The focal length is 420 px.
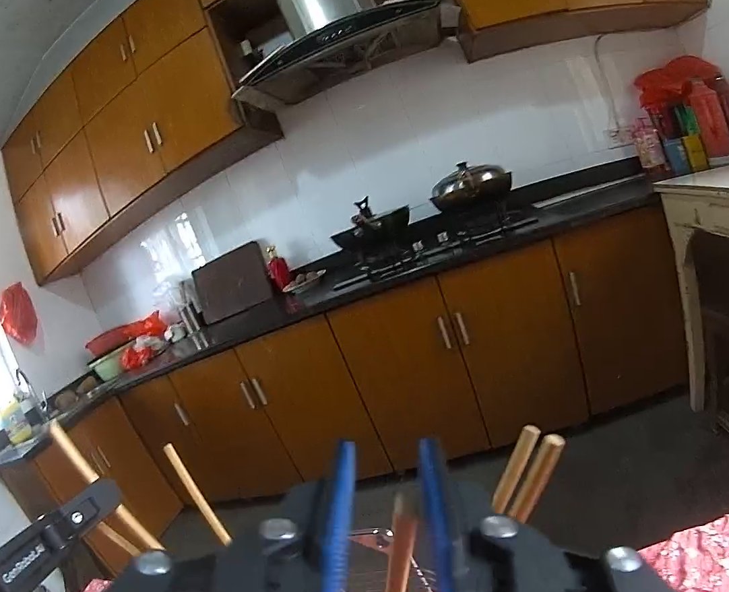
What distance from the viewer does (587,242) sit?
110.7cm

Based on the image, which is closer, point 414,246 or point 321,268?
point 414,246

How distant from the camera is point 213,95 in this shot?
1409mm

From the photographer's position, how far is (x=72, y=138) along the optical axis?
157.9 cm

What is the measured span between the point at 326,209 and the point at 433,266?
0.764 meters

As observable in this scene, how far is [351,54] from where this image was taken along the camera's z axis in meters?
1.381

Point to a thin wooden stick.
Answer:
(399, 570)

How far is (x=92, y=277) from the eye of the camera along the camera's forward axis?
7.214 feet

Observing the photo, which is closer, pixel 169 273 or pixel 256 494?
pixel 256 494

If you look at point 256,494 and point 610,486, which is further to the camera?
point 256,494

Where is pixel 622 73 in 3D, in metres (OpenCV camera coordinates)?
(1.109, -1.041, 1.388)

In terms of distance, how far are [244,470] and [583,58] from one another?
2303 millimetres

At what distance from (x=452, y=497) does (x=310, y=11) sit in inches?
67.14

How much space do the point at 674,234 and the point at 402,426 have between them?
110.4cm

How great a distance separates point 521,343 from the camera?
1226 millimetres

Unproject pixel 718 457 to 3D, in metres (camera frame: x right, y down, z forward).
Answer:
(1.044, 0.437, 0.813)

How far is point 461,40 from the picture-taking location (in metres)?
1.443

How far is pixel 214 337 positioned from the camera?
1584 mm
